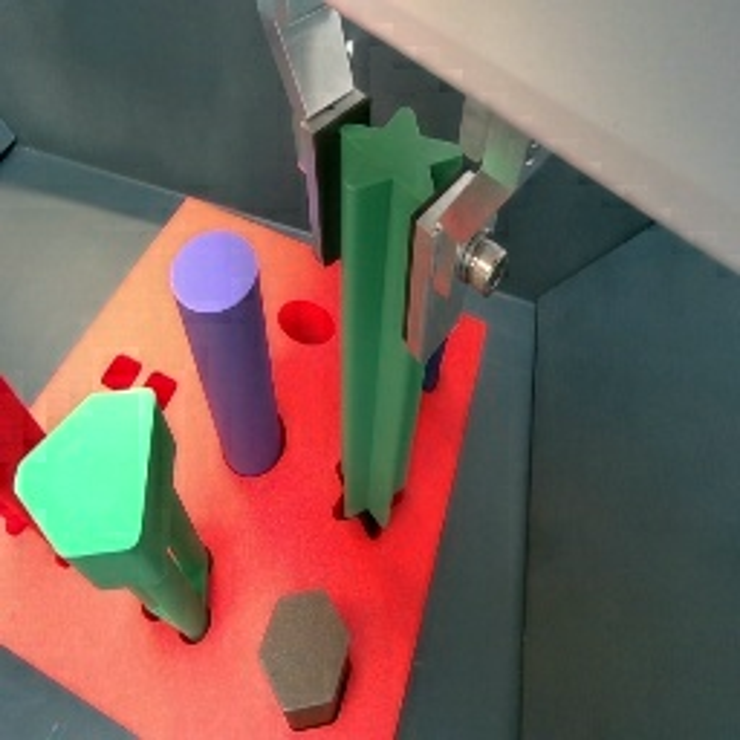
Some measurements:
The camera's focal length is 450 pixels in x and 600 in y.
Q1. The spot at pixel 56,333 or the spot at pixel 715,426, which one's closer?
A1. The spot at pixel 715,426.

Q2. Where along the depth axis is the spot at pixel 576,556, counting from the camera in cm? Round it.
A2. 25 cm.

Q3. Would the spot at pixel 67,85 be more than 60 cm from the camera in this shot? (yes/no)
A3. No.

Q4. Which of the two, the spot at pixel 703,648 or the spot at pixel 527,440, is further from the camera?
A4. The spot at pixel 527,440.

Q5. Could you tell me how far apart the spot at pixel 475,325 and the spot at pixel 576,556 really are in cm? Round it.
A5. 12 cm.

